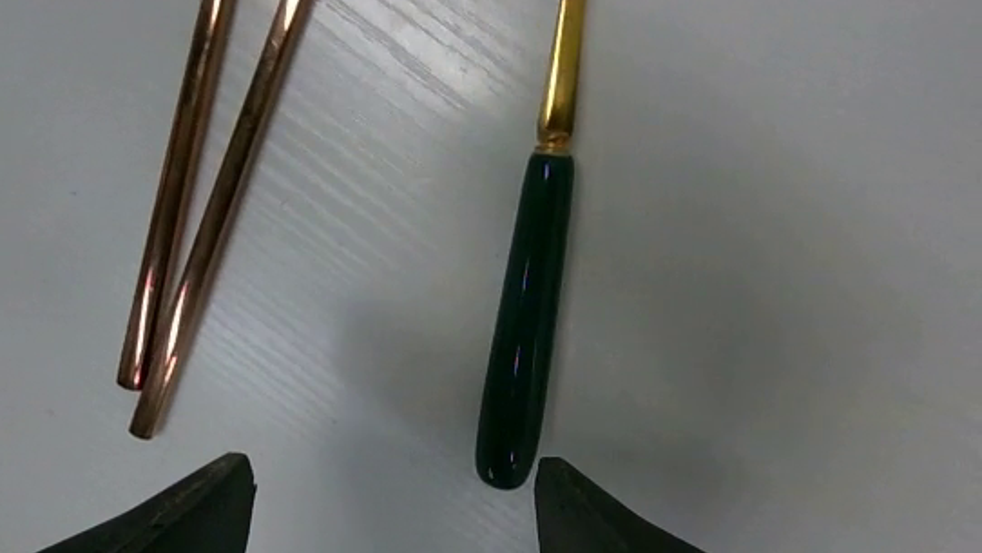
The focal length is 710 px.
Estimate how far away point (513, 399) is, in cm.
17.0
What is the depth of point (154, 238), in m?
0.17
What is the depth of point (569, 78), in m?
0.15
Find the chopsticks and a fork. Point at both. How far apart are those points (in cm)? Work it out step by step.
Chopsticks: at (231, 178), depth: about 16.8 cm
Fork: at (526, 314), depth: about 16.3 cm
Difference in the image plane: about 7.6 cm
Depth difference = 16.8 - 16.3 = 0.5 cm
Distance = sqrt(difference in the image plane^2 + depth difference^2) = sqrt(7.6^2 + 0.5^2) = 7.6 cm
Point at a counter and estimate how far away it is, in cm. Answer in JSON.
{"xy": [783, 187], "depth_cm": 15.4}
